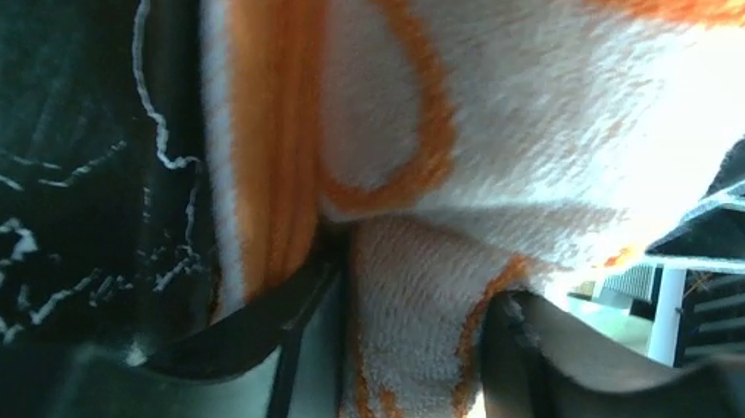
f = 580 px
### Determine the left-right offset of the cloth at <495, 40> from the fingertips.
About 13 mm to the right, I think.

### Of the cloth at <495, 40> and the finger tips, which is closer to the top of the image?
The cloth at <495, 40> is closer to the top edge than the finger tips.

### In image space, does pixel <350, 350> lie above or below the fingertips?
Pixel <350, 350> appears below the fingertips in the picture.

